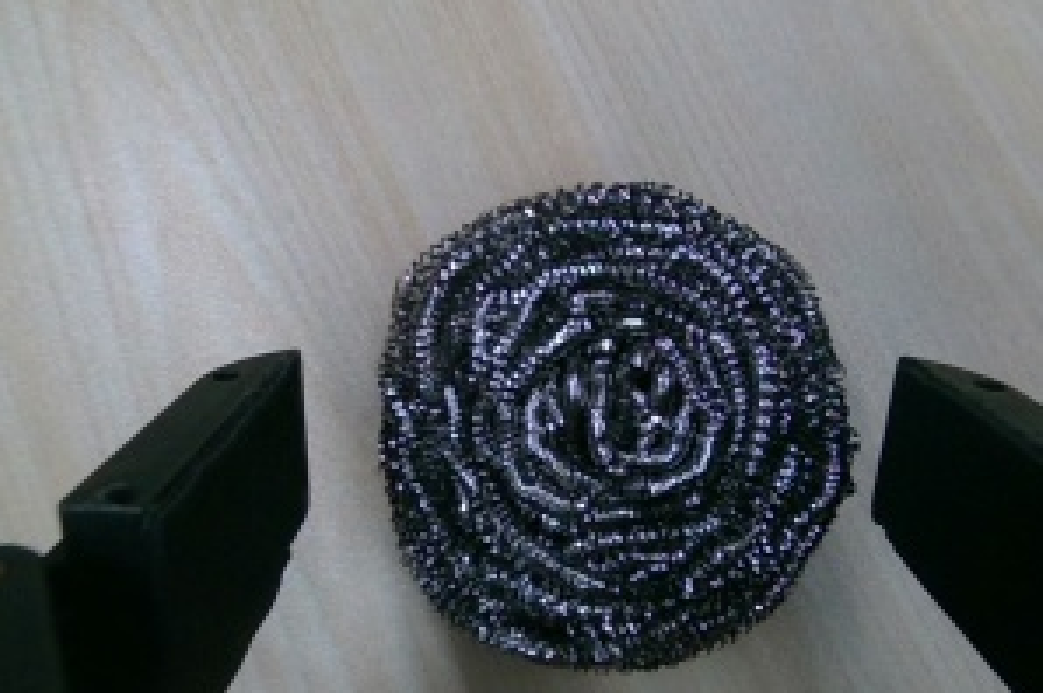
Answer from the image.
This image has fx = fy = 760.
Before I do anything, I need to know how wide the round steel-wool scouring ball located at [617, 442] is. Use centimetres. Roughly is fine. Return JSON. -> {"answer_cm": 6}
